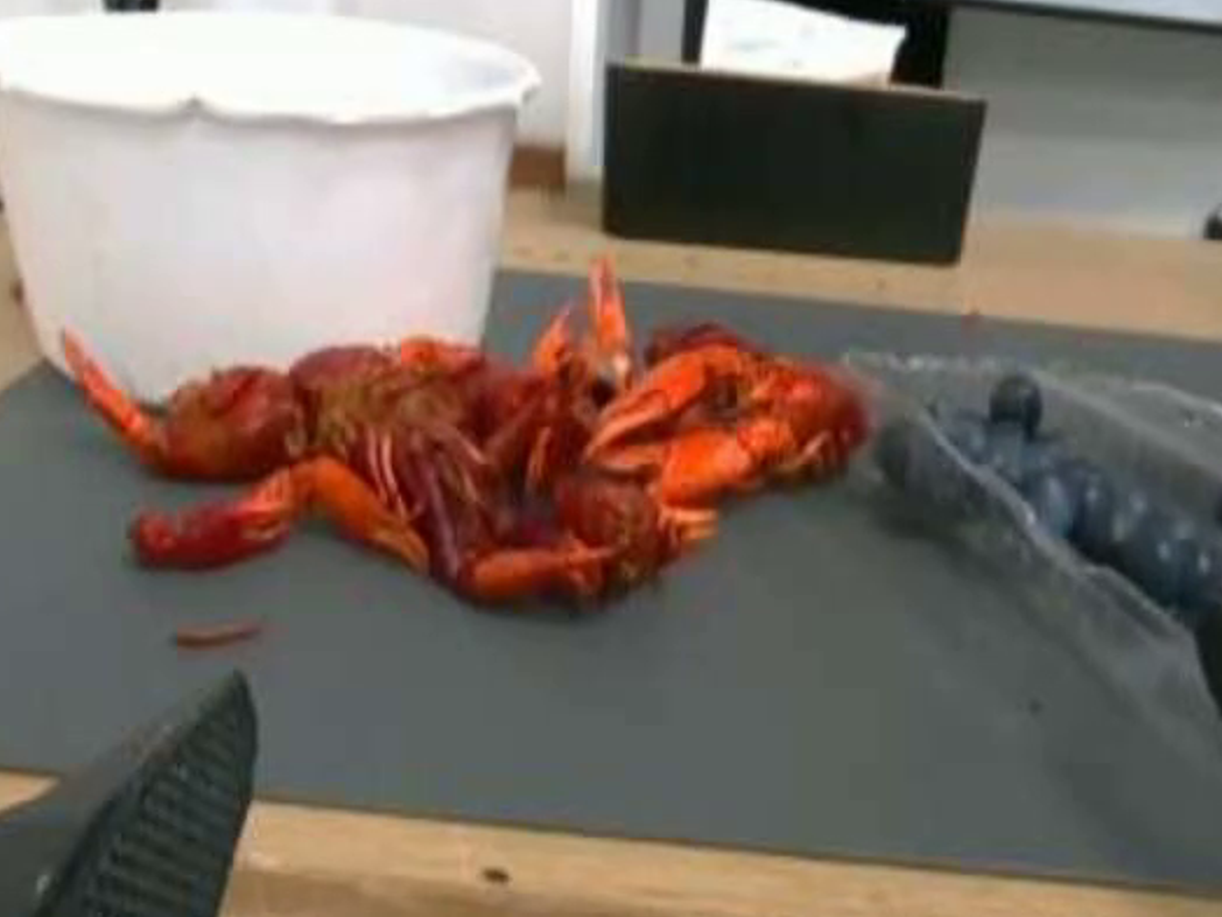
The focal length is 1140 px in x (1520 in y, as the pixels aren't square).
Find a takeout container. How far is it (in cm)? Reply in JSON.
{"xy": [232, 187], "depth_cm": 38.8}
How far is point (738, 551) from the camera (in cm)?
37.7
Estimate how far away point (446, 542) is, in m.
0.34
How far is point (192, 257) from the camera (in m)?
0.40
